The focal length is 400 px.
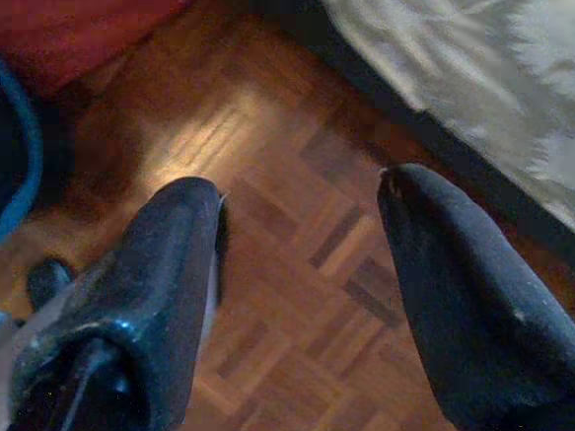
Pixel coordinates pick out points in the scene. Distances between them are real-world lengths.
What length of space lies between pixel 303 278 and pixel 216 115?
30.3 cm

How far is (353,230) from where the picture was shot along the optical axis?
0.67 m

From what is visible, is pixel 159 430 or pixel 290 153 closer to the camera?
pixel 159 430

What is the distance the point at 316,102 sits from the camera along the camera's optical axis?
0.63 metres

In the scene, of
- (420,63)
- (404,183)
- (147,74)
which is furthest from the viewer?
(147,74)

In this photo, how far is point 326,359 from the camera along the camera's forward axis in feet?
2.30

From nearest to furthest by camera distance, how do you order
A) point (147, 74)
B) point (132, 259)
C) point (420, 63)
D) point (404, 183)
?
point (132, 259)
point (404, 183)
point (420, 63)
point (147, 74)

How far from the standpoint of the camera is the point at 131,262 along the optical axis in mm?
62

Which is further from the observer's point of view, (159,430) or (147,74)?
(147,74)

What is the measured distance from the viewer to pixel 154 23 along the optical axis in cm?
60.1

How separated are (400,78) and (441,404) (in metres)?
0.42

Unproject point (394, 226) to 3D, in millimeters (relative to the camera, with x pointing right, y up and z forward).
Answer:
(25, -3, 92)

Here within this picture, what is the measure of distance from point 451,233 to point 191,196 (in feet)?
0.16

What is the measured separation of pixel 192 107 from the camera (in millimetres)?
628

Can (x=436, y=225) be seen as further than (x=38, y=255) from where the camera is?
No

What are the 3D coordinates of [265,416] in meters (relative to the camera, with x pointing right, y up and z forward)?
(-0.039, -0.361, 0.712)

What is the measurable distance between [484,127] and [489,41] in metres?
0.14

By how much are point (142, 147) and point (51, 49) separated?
17.3 centimetres

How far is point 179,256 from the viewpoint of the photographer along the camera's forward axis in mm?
65

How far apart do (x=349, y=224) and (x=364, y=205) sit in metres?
0.04

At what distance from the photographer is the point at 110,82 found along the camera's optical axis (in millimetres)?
617

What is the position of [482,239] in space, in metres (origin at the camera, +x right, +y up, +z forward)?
(0.032, -0.004, 0.064)

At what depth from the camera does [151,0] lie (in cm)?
57.0
